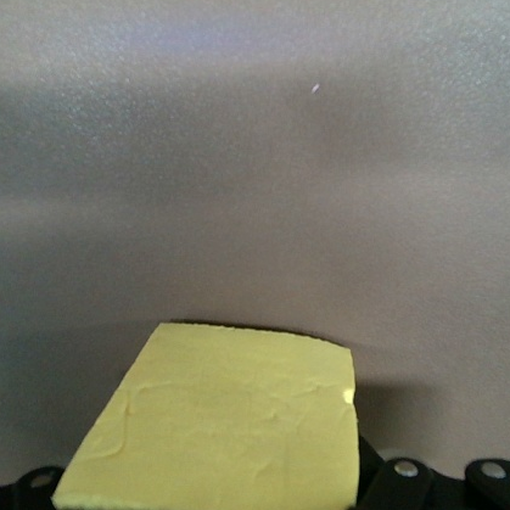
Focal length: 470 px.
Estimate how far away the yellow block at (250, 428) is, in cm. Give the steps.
Real span ~ 6.1 cm
Endpoints: (93, 427), (355, 430)
Apparent span = sqrt((355 - 93)**2 + (430 - 427)**2) = 262 px
Depth = focal length * real span / apparent span = 470 * 6.1 / 262 = 10.9 cm
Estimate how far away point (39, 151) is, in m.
0.14
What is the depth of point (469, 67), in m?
0.12
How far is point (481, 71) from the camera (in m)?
0.12
